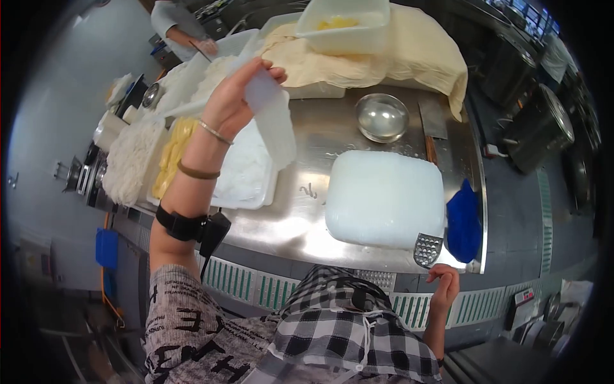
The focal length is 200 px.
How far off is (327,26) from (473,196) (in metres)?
0.790

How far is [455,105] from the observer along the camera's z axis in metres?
0.545

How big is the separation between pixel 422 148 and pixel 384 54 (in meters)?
0.332

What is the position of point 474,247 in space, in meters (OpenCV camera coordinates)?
(0.516, 0.168, 0.423)

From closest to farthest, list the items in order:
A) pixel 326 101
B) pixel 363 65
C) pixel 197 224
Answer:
pixel 197 224
pixel 363 65
pixel 326 101

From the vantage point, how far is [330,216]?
50.1cm

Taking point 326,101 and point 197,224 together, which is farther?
point 326,101

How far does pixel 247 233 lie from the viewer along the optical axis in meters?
0.601

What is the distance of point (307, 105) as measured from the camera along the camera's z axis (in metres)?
0.648

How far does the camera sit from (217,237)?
261 mm

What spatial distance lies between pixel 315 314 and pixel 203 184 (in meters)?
0.229

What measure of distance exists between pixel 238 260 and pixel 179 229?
4.069ft

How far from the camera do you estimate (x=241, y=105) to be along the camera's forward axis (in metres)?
0.230

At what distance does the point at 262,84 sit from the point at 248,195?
0.408m

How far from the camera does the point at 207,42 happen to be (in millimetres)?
734

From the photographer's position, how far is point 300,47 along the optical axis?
52.1cm

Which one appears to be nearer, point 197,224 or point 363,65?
point 197,224

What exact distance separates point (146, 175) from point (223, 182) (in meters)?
0.364

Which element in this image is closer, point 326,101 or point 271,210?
point 271,210

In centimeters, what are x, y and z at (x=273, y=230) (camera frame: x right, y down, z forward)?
(-10.3, 11.5, 59.3)

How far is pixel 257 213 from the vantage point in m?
0.620

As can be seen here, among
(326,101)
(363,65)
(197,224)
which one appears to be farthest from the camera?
(326,101)

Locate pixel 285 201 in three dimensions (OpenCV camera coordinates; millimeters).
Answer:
(-66, 27, 614)
